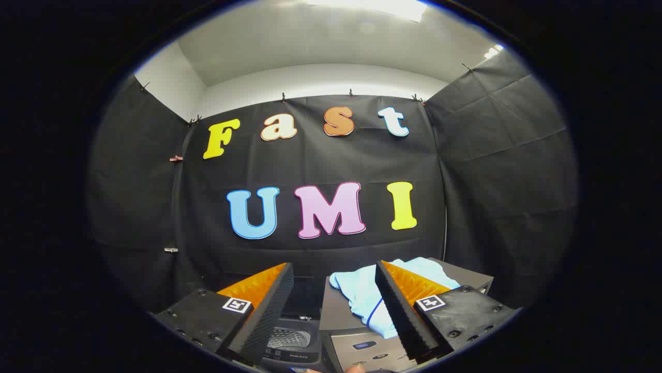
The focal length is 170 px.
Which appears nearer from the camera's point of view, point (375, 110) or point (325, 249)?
point (325, 249)

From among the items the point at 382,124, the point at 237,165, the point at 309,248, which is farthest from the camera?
the point at 382,124

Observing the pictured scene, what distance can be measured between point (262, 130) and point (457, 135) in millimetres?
1205

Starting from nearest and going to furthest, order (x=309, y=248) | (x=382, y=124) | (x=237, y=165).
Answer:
(x=309, y=248) → (x=237, y=165) → (x=382, y=124)

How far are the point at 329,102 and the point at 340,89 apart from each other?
0.218m

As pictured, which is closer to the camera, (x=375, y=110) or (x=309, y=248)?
(x=309, y=248)

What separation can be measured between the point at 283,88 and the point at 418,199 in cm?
136.1

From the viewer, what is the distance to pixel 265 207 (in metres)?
0.838

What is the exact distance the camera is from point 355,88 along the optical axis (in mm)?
1075

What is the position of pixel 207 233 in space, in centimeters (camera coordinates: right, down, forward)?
(-76.7, 27.2, 77.4)

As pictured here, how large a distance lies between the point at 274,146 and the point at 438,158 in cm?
102.4

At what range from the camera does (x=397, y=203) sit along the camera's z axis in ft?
2.834

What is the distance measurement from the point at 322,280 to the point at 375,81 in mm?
1672

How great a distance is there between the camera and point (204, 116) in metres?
1.024

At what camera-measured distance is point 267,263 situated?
0.766 meters

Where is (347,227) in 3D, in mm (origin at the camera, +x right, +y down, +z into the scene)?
(58, 193, 836)

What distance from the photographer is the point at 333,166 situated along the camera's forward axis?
35.93 inches

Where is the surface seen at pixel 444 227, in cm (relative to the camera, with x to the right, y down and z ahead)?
(64.8, 23.2, 84.3)

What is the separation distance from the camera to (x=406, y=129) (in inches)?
37.60

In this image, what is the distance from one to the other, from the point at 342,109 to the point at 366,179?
1.896ft

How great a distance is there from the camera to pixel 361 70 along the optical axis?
1.116 meters

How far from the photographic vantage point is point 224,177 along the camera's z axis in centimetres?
86.4

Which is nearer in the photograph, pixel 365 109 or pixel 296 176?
pixel 296 176
